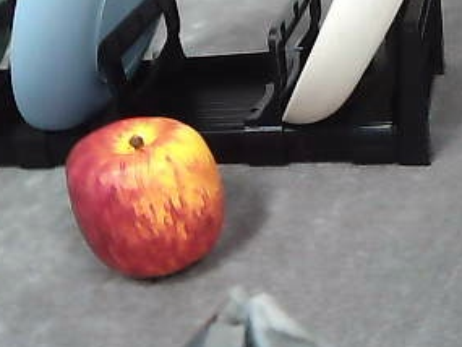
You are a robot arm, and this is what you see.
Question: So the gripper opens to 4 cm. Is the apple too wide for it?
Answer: yep

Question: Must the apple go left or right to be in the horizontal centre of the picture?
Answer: right

